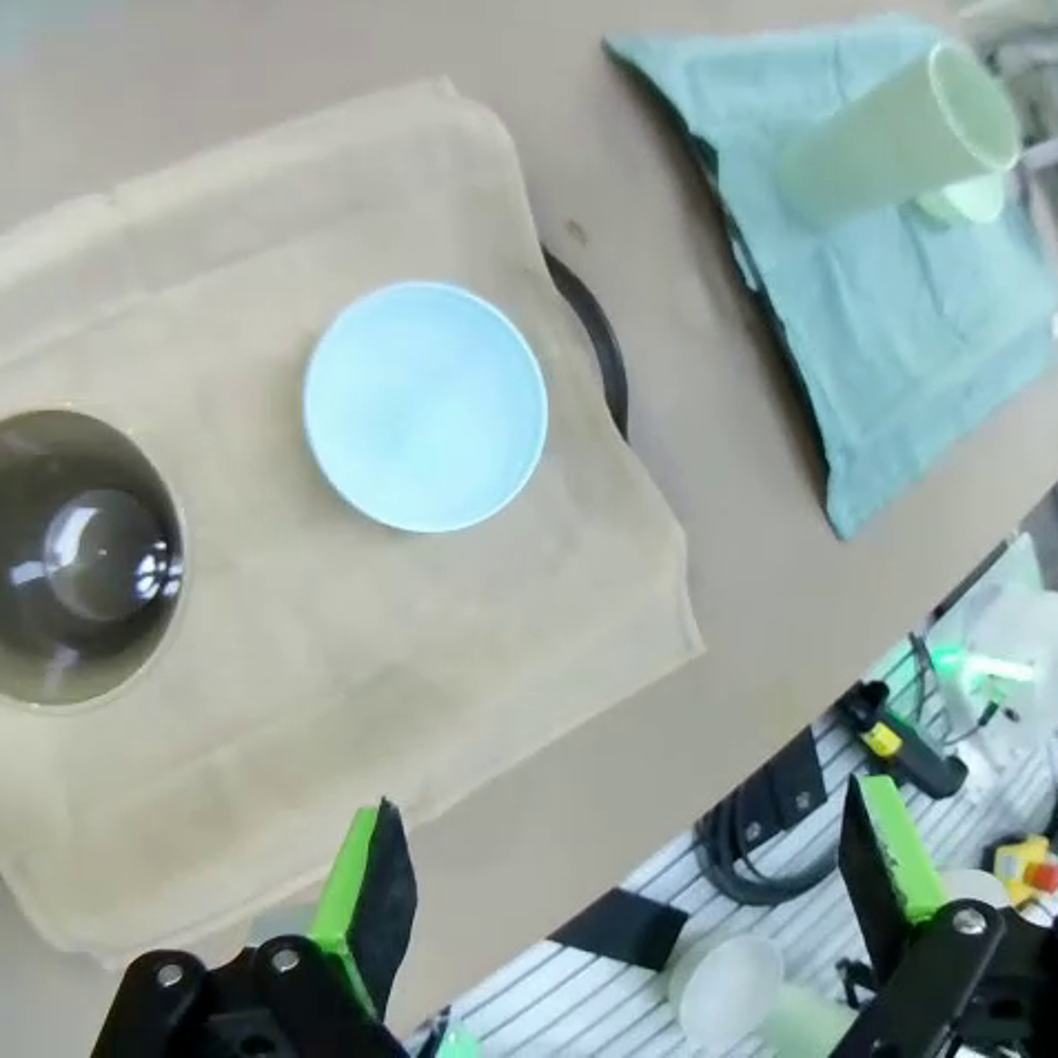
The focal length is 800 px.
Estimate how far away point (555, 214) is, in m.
0.45
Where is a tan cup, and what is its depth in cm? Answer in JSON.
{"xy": [49, 555], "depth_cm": 30.0}
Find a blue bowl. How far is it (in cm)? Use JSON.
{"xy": [424, 409], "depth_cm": 35.5}
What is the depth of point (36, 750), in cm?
31.1
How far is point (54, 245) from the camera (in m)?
0.31
